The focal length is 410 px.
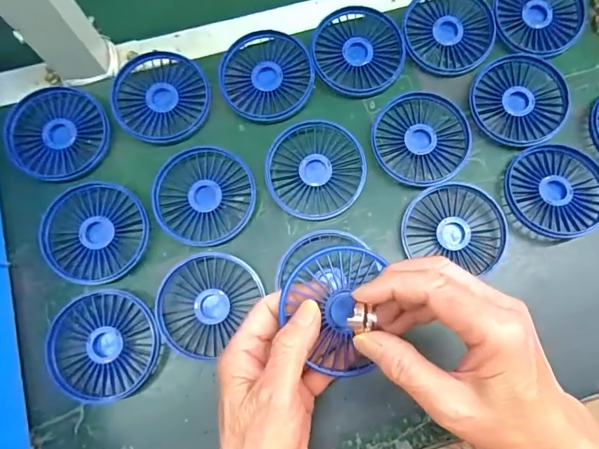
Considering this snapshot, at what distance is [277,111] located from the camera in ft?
1.28

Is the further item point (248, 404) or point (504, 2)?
point (504, 2)

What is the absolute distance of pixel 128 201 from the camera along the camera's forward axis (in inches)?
14.92

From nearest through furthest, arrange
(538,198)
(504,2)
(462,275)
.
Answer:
(462,275), (538,198), (504,2)

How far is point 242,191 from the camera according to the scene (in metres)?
0.38

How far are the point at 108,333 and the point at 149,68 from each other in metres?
0.24

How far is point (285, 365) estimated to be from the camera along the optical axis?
0.782ft

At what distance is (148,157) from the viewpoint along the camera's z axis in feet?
1.31

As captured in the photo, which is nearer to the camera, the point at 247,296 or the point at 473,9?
the point at 247,296

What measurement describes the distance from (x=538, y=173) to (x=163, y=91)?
13.85 inches

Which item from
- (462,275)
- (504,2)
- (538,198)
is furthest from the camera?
(504,2)

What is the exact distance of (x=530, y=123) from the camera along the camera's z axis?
36.6cm

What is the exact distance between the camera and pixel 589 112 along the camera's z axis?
36.9 cm

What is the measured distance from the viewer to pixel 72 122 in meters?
0.41

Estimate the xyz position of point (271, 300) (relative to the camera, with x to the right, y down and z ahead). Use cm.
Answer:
(-1.8, 5.3, 28.8)

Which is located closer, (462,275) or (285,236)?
(462,275)

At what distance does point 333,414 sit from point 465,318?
0.17m

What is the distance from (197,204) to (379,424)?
0.24 meters

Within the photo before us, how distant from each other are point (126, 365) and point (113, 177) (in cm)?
16.7

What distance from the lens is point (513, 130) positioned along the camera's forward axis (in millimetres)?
367

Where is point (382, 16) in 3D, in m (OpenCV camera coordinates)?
(0.082, -0.200, 0.402)

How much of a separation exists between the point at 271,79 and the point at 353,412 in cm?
30.6

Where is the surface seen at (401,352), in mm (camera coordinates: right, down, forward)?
(58, 72, 224)
